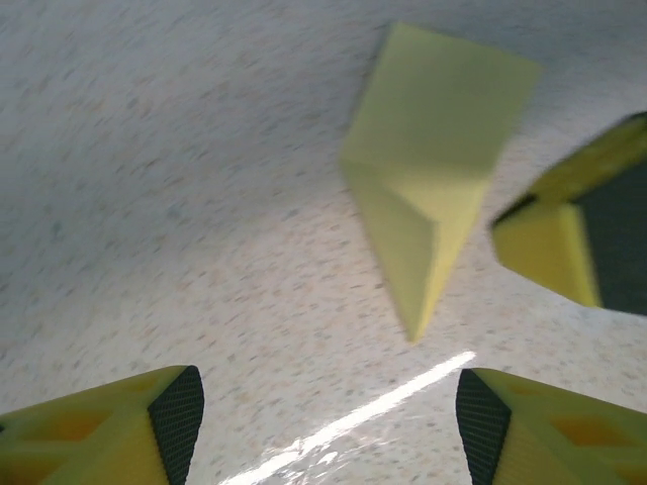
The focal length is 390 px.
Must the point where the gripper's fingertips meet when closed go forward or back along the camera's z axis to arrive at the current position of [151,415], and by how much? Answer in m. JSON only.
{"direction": "back", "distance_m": 0.024}

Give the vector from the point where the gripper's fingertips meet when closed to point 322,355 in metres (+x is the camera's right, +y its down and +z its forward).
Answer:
(-0.002, 0.037, 0.156)

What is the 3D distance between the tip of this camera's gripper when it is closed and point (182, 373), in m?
0.033

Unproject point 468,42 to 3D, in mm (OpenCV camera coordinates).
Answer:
(111, -152, 297)

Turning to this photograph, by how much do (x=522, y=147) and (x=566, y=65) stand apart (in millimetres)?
87

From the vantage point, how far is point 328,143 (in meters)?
0.264

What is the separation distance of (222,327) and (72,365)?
3.30 inches

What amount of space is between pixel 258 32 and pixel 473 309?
0.240 meters

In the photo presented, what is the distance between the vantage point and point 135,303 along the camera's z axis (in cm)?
22.8

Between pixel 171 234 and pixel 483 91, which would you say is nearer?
pixel 171 234

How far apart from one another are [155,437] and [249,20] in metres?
0.265

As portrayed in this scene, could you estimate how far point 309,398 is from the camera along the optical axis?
245mm

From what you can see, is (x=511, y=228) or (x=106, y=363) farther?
(x=106, y=363)

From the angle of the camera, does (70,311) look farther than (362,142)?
No

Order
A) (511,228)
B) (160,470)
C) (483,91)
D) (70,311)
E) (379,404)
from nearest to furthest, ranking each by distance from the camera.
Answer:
1. (160,470)
2. (511,228)
3. (70,311)
4. (379,404)
5. (483,91)

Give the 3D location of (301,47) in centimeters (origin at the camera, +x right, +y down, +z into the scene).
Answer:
(-1.5, -13.3, 26.7)

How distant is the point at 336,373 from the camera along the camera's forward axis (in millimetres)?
250

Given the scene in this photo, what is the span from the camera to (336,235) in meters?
0.259

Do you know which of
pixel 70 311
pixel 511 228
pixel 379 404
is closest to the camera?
pixel 511 228

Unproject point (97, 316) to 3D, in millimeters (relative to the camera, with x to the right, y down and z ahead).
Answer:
(-129, 43, 223)

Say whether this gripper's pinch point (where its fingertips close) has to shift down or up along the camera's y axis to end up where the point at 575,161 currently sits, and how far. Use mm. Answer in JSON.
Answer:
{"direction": "up", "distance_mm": 65}

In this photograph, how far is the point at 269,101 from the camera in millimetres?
258

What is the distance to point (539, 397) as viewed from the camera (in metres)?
0.072

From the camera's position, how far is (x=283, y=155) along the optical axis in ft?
0.842

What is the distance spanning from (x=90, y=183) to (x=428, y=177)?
0.217m

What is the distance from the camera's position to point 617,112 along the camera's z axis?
32.5 centimetres

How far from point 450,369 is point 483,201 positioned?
0.400ft
